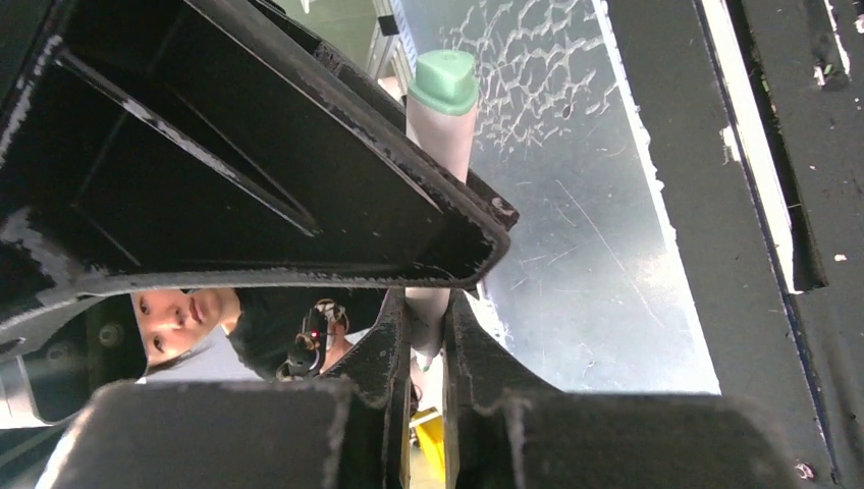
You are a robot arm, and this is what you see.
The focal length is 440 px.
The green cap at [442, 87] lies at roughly 3.0 inches from the camera.
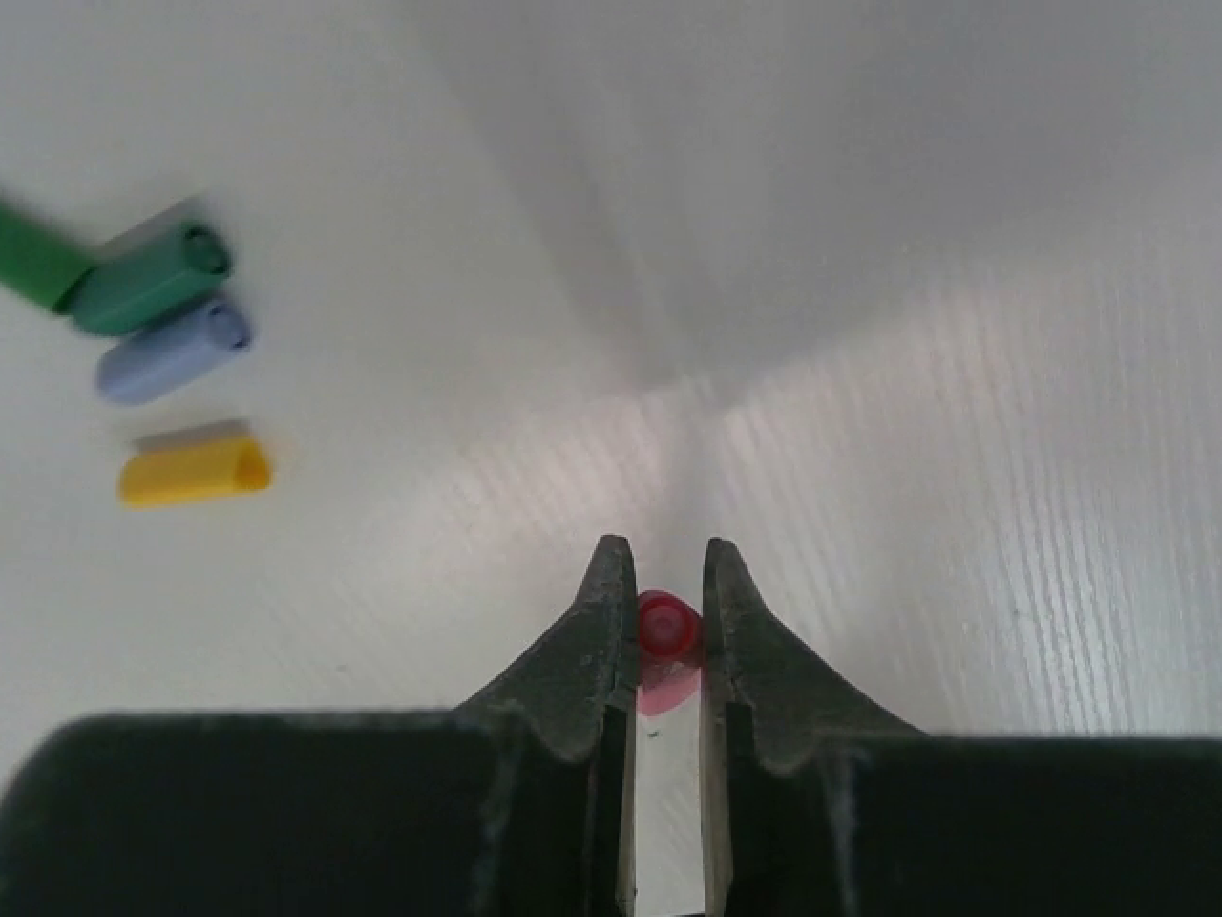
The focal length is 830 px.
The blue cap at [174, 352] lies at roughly 6.2 inches from the camera.
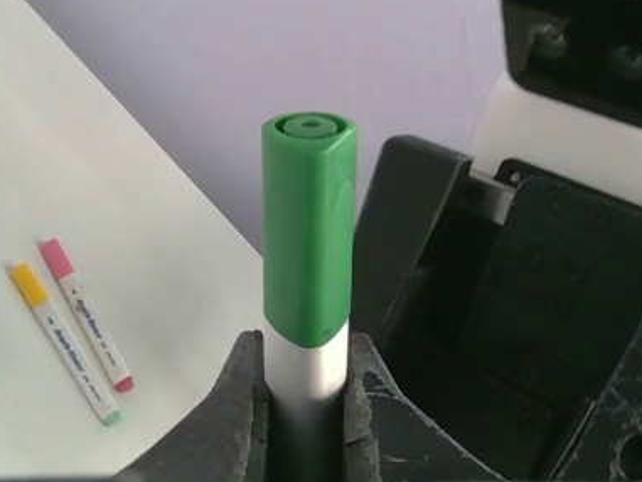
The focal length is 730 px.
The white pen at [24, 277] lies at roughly 18.7 inches from the camera.
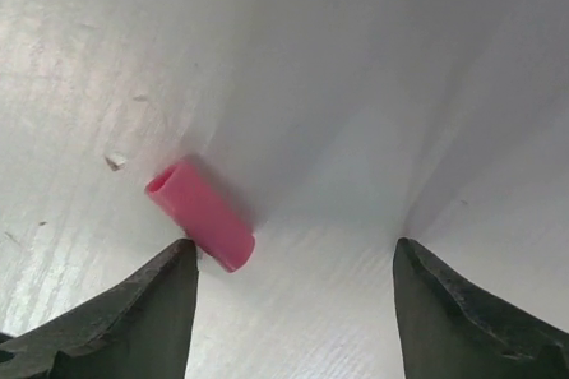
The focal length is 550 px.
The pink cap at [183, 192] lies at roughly 5.5 inches from the camera.
